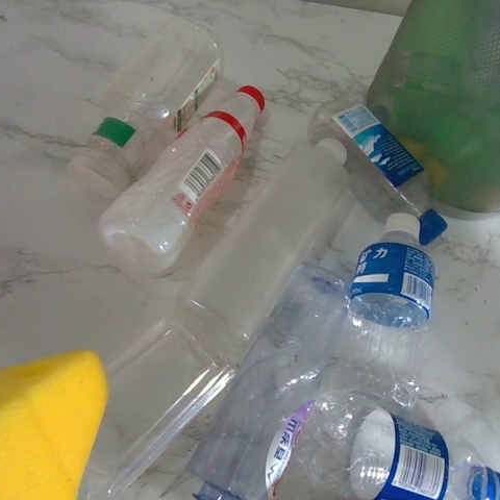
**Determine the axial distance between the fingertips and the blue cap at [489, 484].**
approx. 9.9 centimetres

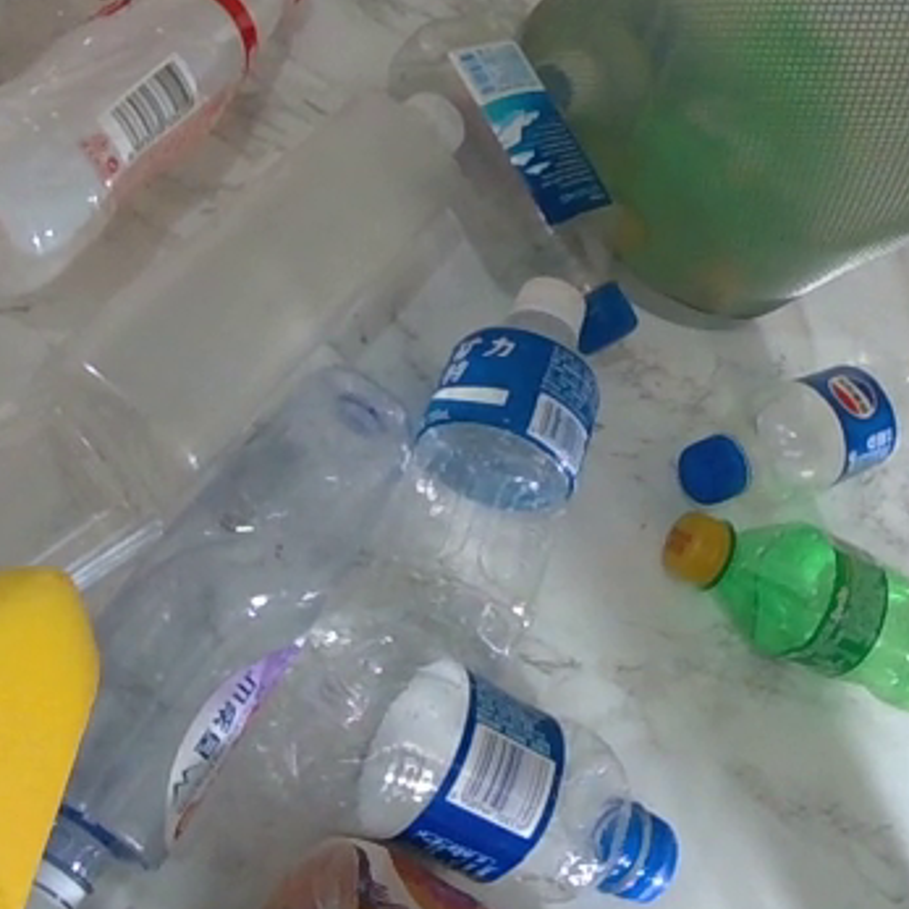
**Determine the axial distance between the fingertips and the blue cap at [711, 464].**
approx. 31.1 centimetres

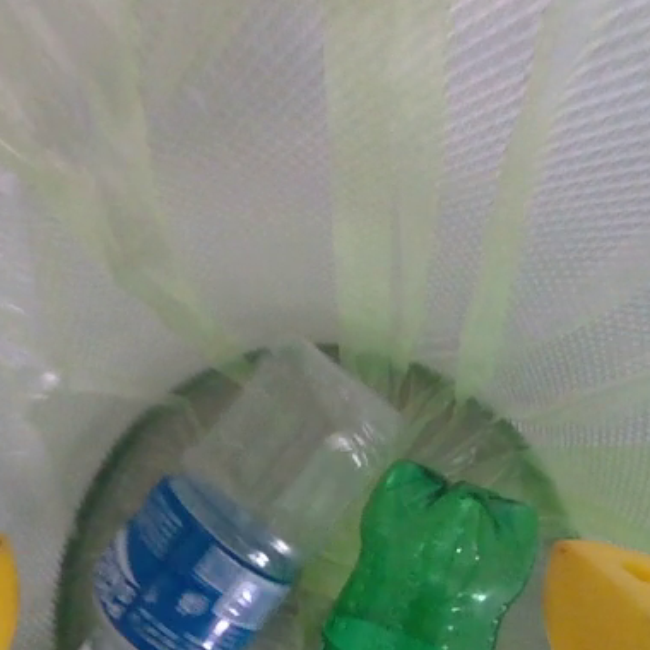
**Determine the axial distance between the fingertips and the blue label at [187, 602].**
approx. 9.1 centimetres

